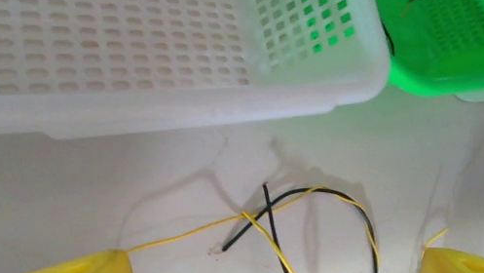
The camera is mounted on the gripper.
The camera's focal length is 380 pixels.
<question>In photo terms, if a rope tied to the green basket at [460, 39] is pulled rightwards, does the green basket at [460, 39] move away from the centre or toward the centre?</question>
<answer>away from the centre</answer>
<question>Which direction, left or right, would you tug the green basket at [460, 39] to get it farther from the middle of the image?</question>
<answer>right</answer>
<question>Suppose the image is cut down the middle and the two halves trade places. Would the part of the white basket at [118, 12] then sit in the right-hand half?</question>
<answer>yes</answer>
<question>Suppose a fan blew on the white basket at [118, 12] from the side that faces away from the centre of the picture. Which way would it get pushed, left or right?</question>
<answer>right</answer>
